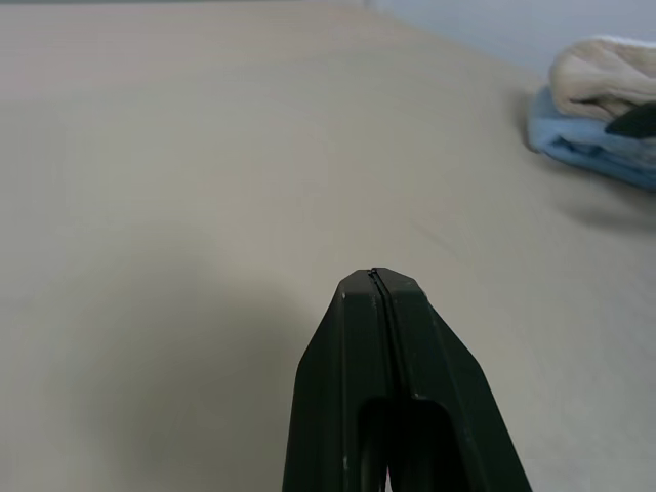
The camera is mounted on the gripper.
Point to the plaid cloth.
Not visible.
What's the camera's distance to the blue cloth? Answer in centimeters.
33.8 centimeters.
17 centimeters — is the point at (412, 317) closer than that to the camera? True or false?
True.
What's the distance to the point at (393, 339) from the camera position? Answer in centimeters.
6.6 centimeters.
